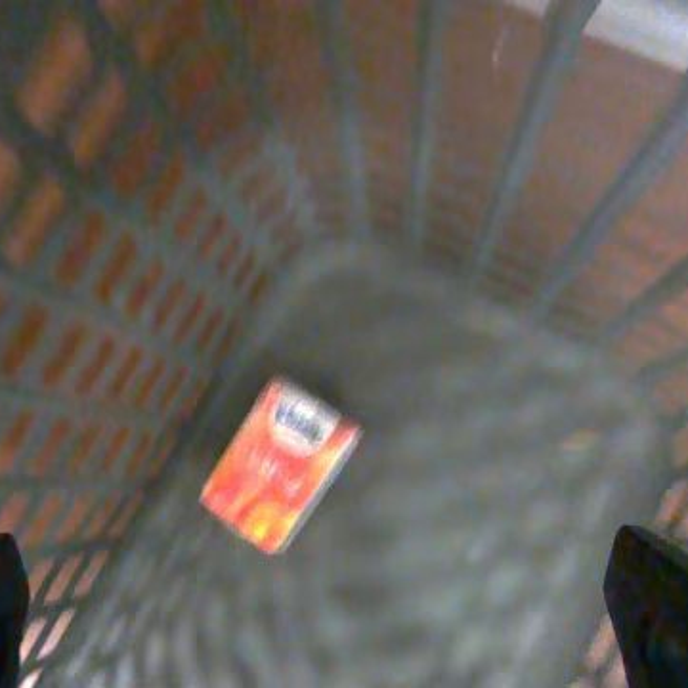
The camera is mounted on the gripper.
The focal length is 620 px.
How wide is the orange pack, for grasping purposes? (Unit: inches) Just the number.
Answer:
2.1
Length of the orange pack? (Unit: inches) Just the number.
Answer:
3.1
